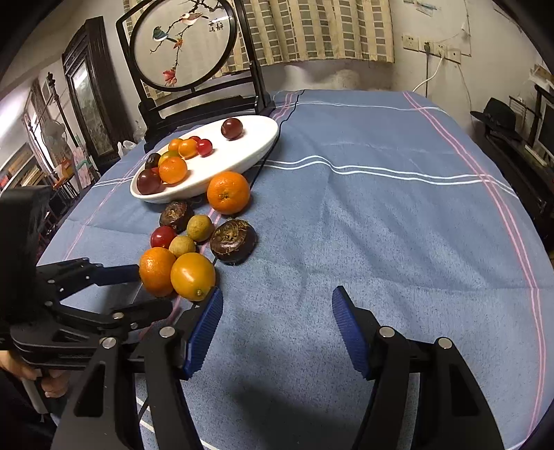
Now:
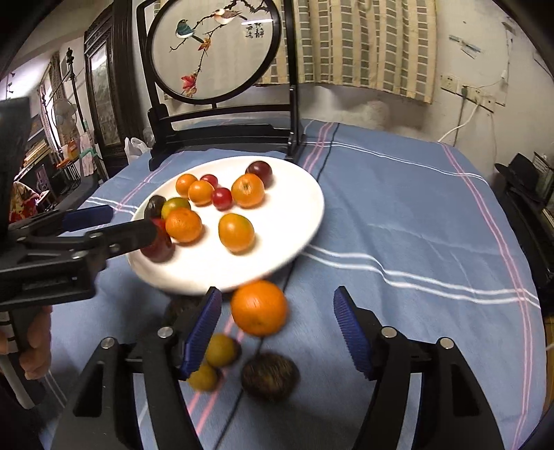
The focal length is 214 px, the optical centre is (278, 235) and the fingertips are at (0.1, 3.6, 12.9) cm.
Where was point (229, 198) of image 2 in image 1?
[209, 145]
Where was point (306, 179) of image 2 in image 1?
[266, 121]
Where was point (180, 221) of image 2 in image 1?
[169, 167]
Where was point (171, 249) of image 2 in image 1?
[161, 186]
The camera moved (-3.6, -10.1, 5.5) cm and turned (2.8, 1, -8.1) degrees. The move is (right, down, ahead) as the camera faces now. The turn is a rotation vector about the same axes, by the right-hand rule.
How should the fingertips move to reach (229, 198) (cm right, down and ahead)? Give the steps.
Same point in image 1: (209, 145)
Lens distortion: too large to triangulate
Depth by eye ≈ 27.3 cm
Right of the camera ≈ -6.4 cm
Down from the camera ≈ -4.9 cm
From the fingertips = (right, down, depth) - fingertips = (-6.4, -4.9, 27.3) - (0.1, 3.6, 12.9) = (-6.5, -8.5, 14.4) cm
Would closing now pinch that exact spot? no
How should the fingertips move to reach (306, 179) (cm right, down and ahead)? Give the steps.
Same point in image 1: (266, 121)
Lens distortion: too large to triangulate
Depth by eye ≈ 27.4 cm
Right of the camera ≈ 3.8 cm
Down from the camera ≈ -7.4 cm
From the fingertips = (right, down, depth) - fingertips = (3.8, -7.4, 27.4) - (0.1, 3.6, 12.9) = (3.7, -11.0, 14.5) cm
Would closing now pinch that exact spot? no
